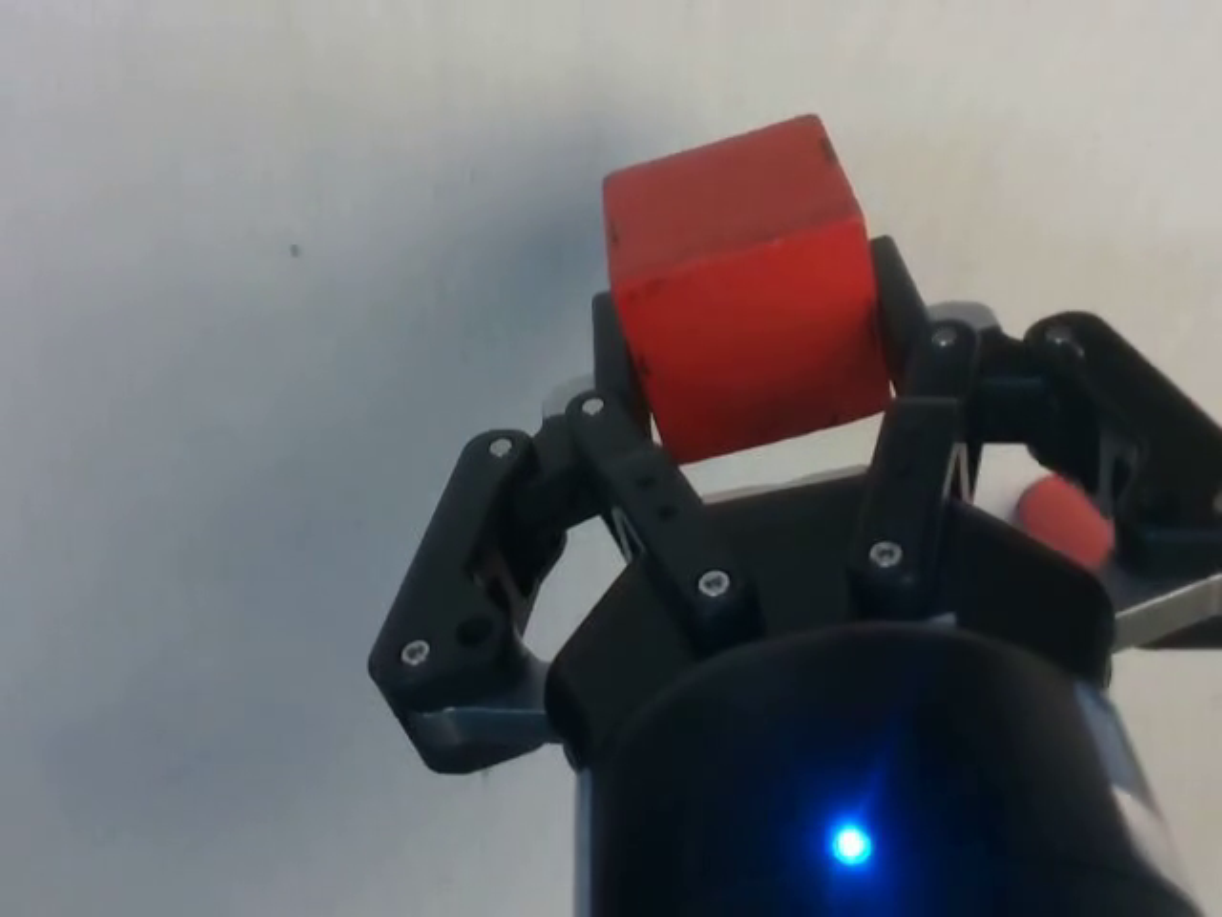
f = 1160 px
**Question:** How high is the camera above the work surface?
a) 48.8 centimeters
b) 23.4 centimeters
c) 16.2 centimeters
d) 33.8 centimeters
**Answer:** d)

